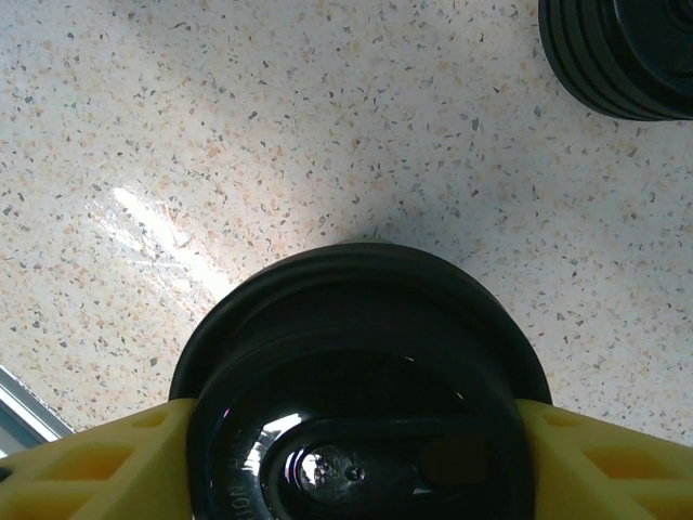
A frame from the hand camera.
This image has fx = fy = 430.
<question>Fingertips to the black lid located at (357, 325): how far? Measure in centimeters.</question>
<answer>3.1 cm</answer>
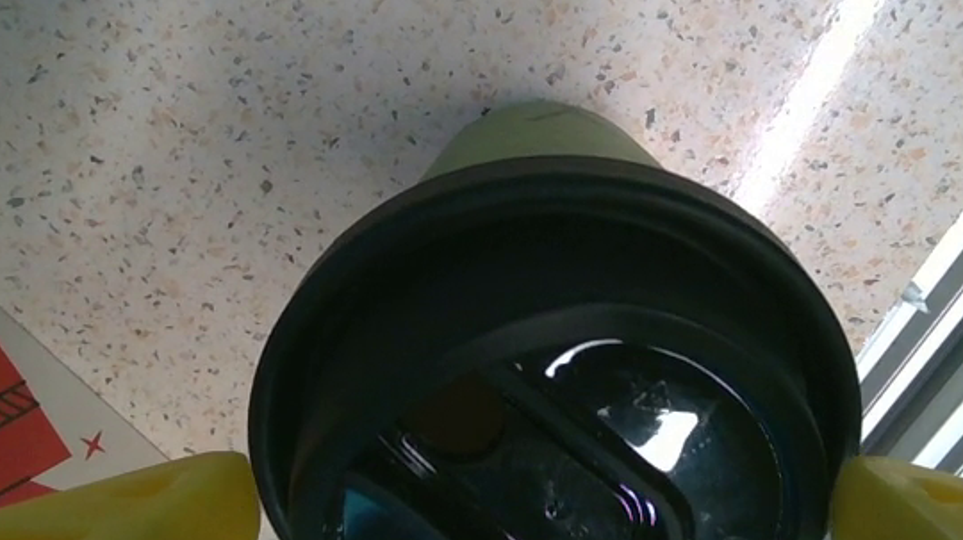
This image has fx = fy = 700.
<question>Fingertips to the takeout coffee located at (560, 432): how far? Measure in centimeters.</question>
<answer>1.3 cm</answer>
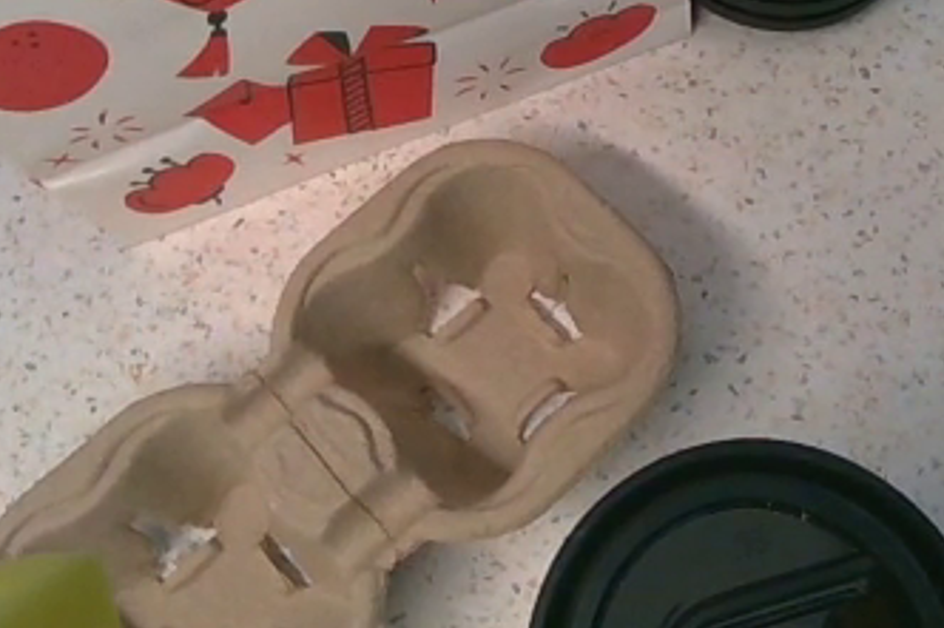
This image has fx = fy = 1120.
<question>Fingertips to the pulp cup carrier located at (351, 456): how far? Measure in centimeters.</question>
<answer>22.3 cm</answer>
